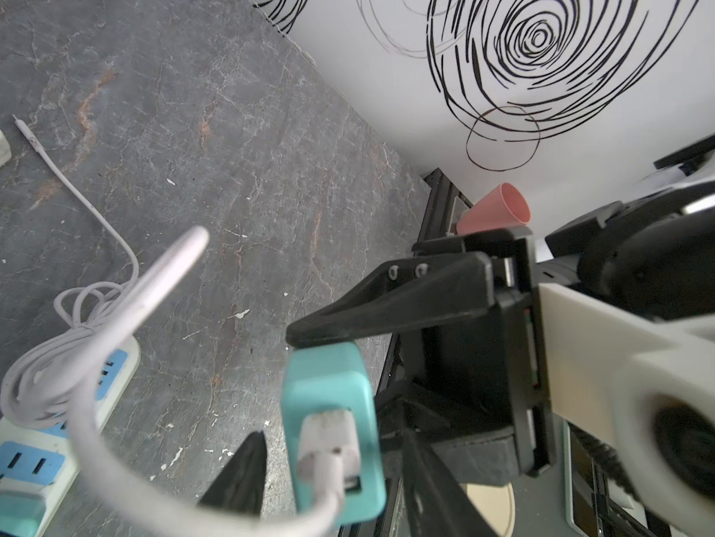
**Range to the table at column 235, row 139?
A. 231 centimeters
B. 37 centimeters
C. 68 centimeters
D. 125 centimeters**
B

**Which is at less depth: the surface at column 348, row 419 or the side rail at column 439, row 194?
A. the surface at column 348, row 419
B. the side rail at column 439, row 194**
A

**In this picture, how far from the camera is the surface at column 289, row 268?
A. 106 centimeters
B. 36 centimeters
C. 21 centimeters
D. 61 centimeters**
B

**How much greater is the camera distance to the surface at column 538, row 119 than to the surface at column 16, row 75?
A. 28 centimeters
B. 16 centimeters
C. 50 centimeters**
A

**Check whether the distance from the camera to the surface at column 562, row 174 is below 29 centimeters.
A. Yes
B. No**
B

**Work out how far the surface at column 344, row 114 is from the camera's viewpoint.
A. 52 centimeters
B. 29 centimeters**
A

**More than 130 centimeters between the camera and the surface at column 399, row 64?
A. Yes
B. No**
B

